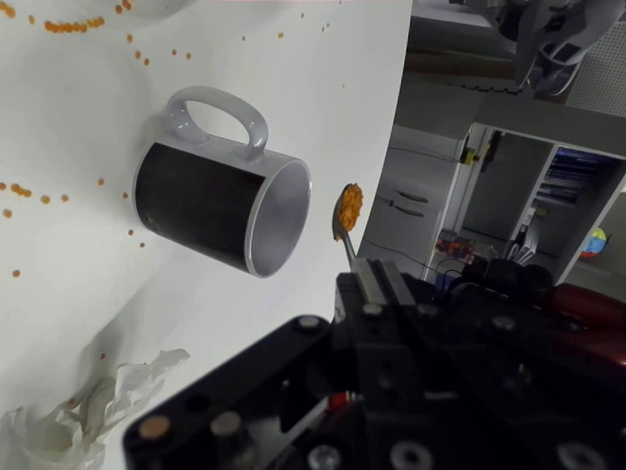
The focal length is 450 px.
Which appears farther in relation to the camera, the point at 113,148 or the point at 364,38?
the point at 364,38

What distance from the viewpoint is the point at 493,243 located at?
9.404ft

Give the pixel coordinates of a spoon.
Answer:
(347,243)

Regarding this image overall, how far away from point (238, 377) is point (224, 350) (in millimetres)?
455

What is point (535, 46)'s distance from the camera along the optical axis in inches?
48.12

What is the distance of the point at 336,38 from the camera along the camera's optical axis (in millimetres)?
534

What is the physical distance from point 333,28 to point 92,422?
1.522 ft

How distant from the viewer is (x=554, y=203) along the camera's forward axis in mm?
2583

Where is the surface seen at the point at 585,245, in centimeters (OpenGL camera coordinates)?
(150.4, -6.0, -256.6)

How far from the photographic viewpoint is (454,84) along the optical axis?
102.58 inches

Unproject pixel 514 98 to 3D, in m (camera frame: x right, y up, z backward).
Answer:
(1.061, 0.720, -2.433)

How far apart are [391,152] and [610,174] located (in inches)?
40.76

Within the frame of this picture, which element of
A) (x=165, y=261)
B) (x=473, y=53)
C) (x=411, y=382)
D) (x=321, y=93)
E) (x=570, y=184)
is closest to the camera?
(x=411, y=382)

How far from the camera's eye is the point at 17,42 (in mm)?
207

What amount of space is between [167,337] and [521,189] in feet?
8.45

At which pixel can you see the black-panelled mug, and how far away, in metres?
(197, 202), 0.282 metres

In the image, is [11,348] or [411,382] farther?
[11,348]

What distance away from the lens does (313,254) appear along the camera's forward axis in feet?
2.36

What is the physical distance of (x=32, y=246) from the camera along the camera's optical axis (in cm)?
24.9
